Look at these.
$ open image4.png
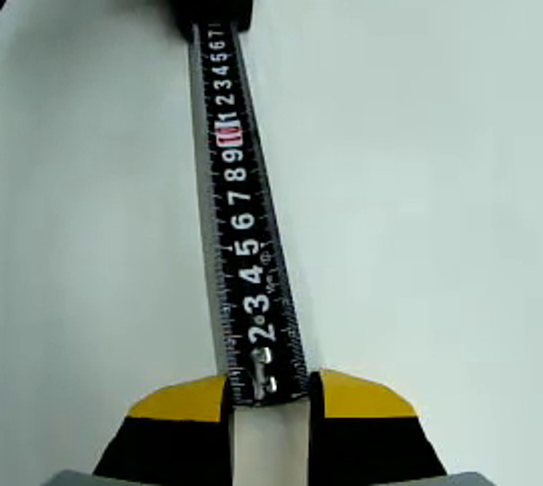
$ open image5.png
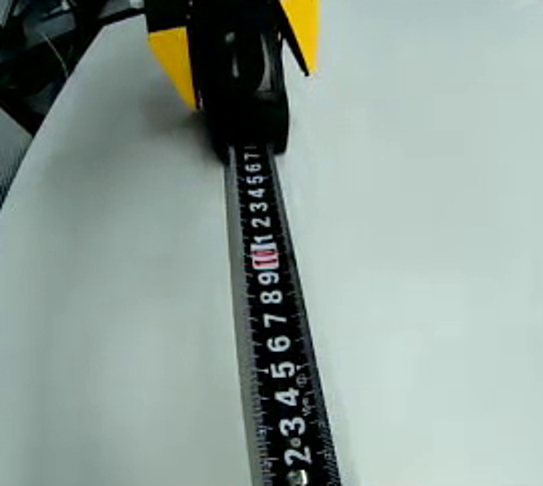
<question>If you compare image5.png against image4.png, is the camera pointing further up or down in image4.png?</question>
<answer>Down.</answer>
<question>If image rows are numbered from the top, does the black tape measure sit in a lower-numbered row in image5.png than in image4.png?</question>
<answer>No.</answer>
